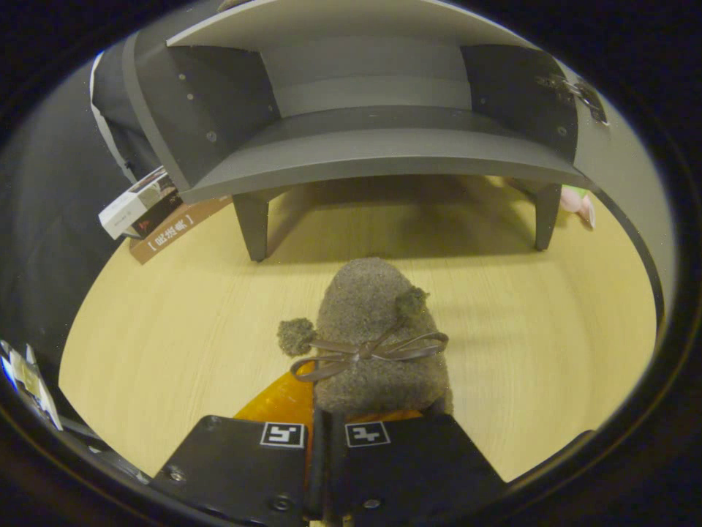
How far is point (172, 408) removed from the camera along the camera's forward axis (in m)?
0.066

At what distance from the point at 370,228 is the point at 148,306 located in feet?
0.492

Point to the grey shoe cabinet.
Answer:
(374, 154)

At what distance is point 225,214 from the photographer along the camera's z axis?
0.167m

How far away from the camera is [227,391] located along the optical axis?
0.248 ft

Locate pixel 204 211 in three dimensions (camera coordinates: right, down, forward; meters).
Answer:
(-0.117, -0.050, 0.164)

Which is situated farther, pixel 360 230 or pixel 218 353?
pixel 360 230

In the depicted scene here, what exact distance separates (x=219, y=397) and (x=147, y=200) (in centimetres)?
15.5

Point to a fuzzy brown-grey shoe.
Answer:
(370, 333)

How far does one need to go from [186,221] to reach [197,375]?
0.137 metres

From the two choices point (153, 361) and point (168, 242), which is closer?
point (153, 361)

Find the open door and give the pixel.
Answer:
(586,140)

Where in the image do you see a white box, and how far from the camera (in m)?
[135, 205], 0.112 m

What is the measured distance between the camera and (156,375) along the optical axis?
0.078 metres

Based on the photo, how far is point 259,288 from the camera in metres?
0.113

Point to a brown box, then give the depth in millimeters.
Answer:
[176,228], 150 millimeters

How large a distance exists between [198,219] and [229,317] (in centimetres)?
11.4

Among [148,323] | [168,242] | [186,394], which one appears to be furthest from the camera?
[168,242]

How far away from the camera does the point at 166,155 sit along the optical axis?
0.063 m

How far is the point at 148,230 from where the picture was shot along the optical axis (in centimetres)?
13.1

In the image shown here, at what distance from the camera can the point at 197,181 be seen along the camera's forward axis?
8.0 centimetres

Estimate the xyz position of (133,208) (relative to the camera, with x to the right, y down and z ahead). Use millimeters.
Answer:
(-149, -48, 111)
